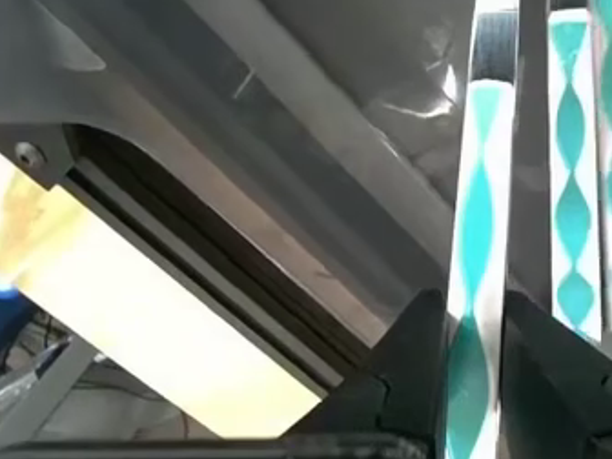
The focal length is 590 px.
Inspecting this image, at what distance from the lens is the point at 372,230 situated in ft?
0.577

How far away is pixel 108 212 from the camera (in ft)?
0.666

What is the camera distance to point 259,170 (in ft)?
0.555

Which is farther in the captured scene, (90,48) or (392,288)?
(392,288)

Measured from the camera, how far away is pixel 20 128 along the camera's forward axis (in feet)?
0.609

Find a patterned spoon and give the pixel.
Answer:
(470, 246)

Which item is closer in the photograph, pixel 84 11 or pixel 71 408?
pixel 84 11

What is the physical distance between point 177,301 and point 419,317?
0.181m

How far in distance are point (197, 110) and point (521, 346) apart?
11.2 centimetres

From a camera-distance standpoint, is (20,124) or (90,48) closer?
(90,48)

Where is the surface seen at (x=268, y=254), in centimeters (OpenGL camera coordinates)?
(-1.1, -0.8, -19.6)

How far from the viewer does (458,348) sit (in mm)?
88

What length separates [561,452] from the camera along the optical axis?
0.067 m

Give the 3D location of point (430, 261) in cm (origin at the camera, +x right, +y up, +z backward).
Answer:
(4.0, -1.0, -18.3)

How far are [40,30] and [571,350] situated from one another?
14.9 centimetres

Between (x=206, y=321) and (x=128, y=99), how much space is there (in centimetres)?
11.7

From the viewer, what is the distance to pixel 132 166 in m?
0.199

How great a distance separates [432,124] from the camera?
15.5cm
